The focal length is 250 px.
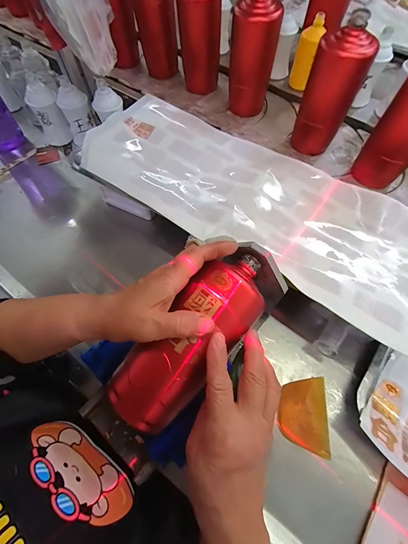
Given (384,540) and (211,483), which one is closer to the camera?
(211,483)

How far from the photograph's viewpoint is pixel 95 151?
1.478 ft

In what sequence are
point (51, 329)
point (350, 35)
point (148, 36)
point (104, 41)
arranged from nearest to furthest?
point (51, 329) < point (350, 35) < point (104, 41) < point (148, 36)

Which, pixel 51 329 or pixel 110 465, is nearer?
pixel 51 329

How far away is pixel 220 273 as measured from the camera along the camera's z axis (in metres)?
0.24

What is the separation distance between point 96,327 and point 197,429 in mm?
124

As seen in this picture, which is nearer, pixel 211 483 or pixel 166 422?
pixel 211 483

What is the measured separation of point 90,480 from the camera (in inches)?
9.68

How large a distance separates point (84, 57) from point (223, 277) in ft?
1.33

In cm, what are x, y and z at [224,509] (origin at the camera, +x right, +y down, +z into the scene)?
(1.5, 17.3, 18.5)

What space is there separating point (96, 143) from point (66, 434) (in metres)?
0.45

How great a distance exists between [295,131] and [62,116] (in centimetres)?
46.4

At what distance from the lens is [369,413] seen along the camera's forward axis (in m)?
0.30

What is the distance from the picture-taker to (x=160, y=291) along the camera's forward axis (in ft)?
0.74

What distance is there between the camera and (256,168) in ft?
1.41

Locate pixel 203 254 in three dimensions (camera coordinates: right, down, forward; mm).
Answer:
(0, -17, 242)

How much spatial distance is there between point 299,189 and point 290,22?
0.38m

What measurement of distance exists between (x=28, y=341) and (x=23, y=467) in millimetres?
101

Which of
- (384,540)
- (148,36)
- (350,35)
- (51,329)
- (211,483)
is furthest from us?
(148,36)

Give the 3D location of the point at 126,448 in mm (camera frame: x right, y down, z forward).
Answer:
(-86, 196, 281)

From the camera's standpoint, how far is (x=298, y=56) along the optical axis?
0.53 metres

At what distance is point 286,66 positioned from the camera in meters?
0.59

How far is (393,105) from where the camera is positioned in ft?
1.25
